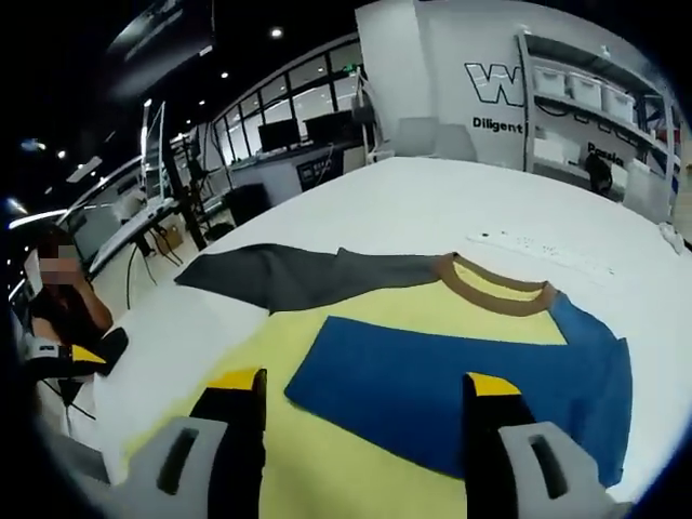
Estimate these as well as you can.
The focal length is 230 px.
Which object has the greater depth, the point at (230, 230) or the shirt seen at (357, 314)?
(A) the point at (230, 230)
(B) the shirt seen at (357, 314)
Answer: (A) the point at (230, 230)
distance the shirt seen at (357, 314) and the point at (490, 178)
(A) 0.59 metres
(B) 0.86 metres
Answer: (A) 0.59 metres
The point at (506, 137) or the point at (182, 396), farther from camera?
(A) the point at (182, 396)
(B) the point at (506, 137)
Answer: (B) the point at (506, 137)
